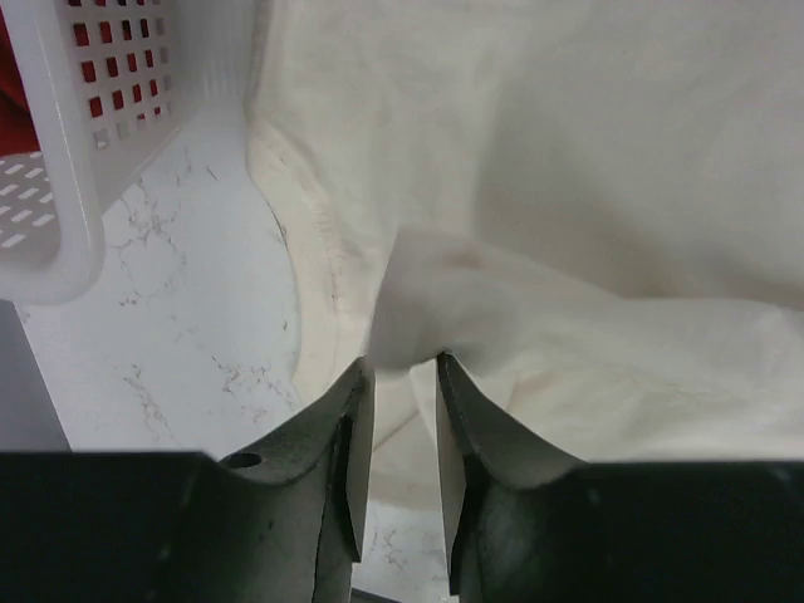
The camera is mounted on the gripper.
The along-axis distance from the fingertips to the cloth near <612, 145> works out to 9.7 cm.
The cloth near <612, 145> lies to the gripper's right.
